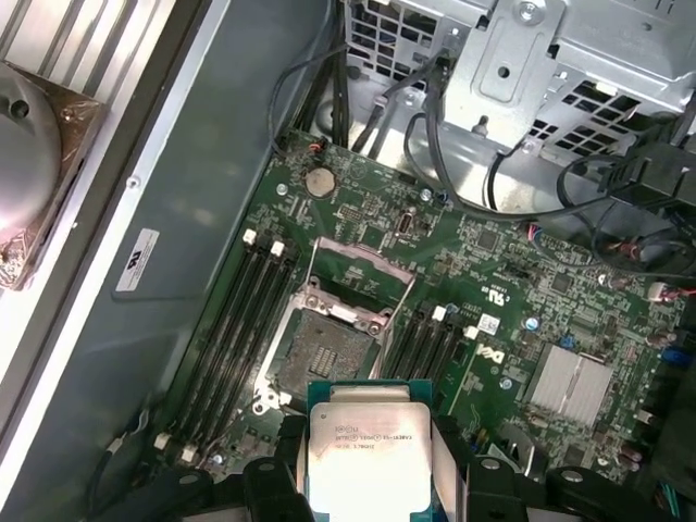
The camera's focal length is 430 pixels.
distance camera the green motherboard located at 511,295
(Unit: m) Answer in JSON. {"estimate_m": 0.297}
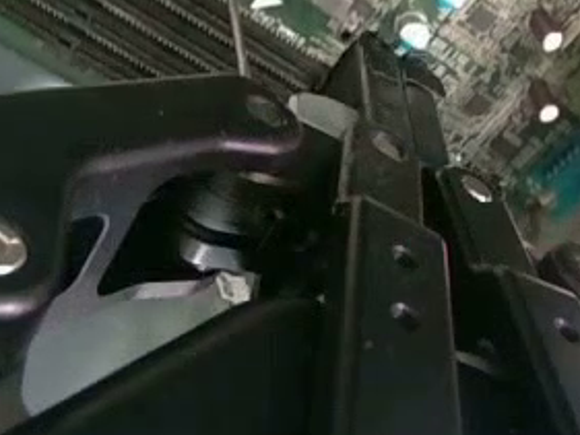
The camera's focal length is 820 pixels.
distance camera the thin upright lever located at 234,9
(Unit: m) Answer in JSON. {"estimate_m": 0.213}
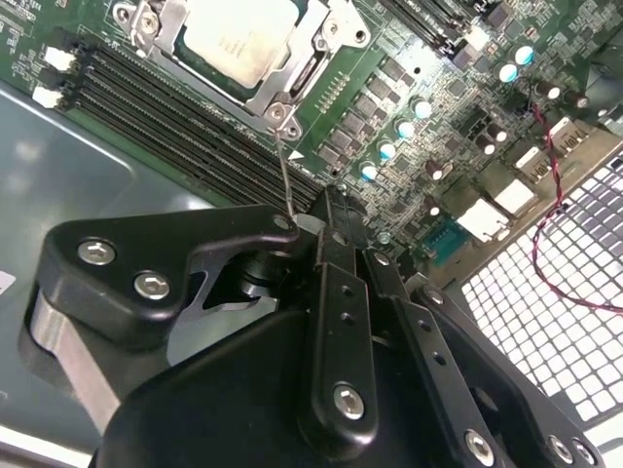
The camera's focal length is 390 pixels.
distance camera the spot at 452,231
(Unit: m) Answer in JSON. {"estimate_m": 0.223}
